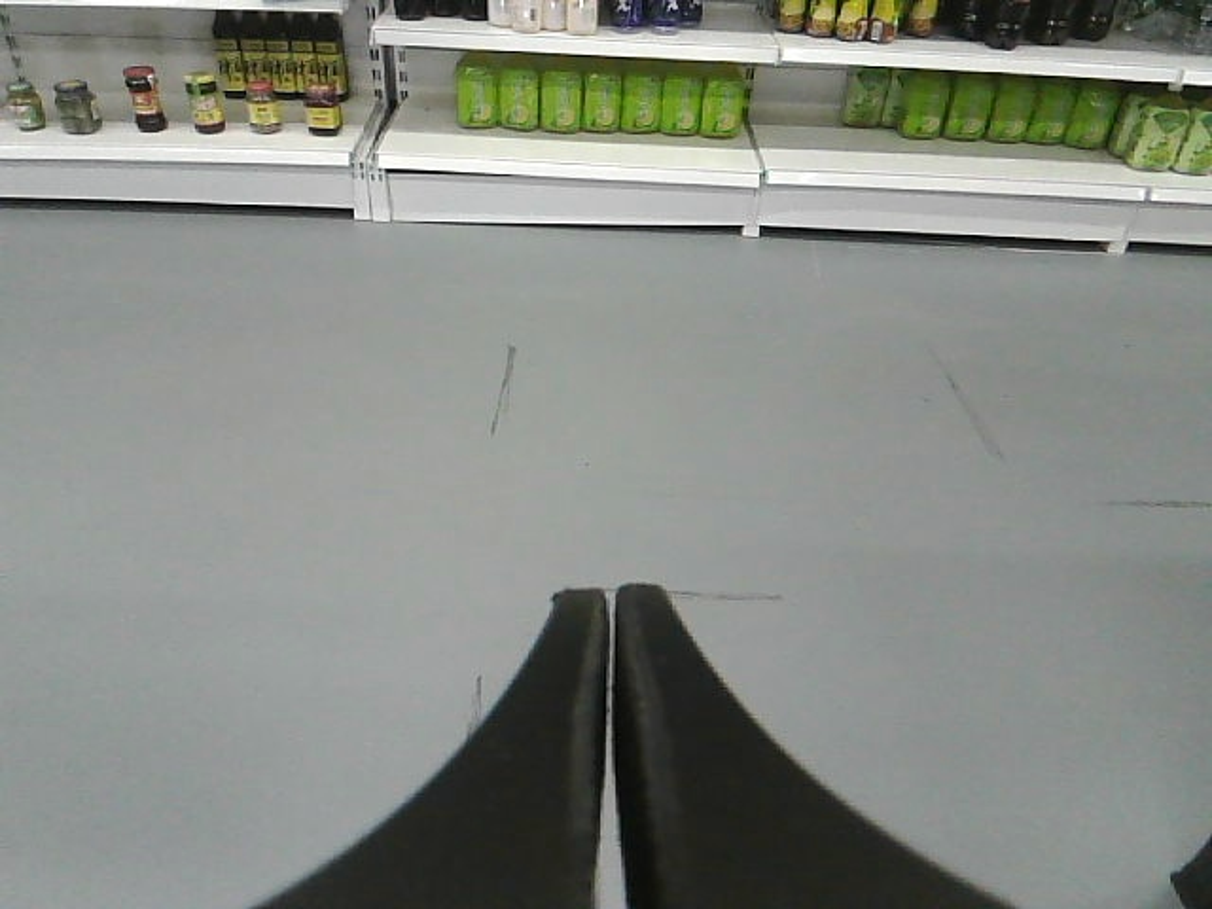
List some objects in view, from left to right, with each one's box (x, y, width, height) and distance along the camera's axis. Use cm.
- glass jar: [55, 80, 47, 54], 212.9 cm
- glass jar: [123, 66, 44, 67], 214.0 cm
- glass jar: [184, 70, 41, 64], 216.7 cm
- glass jar: [246, 80, 36, 54], 218.8 cm
- glass jar: [305, 83, 38, 53], 218.6 cm
- white metal shelf: [371, 2, 407, 62], 216.7 cm
- white metal shelf: [377, 91, 384, 98], 227.7 cm
- green can: [456, 53, 42, 76], 222.4 cm
- green can: [498, 61, 42, 70], 223.4 cm
- green can: [581, 61, 42, 72], 224.6 cm
- green can: [661, 66, 42, 70], 225.7 cm
- green can: [900, 70, 51, 68], 230.8 cm
- green can: [943, 72, 53, 68], 231.3 cm
- green can: [985, 74, 51, 70], 231.6 cm
- green can: [1025, 78, 53, 66], 231.7 cm
- green can: [1064, 80, 59, 70], 231.5 cm

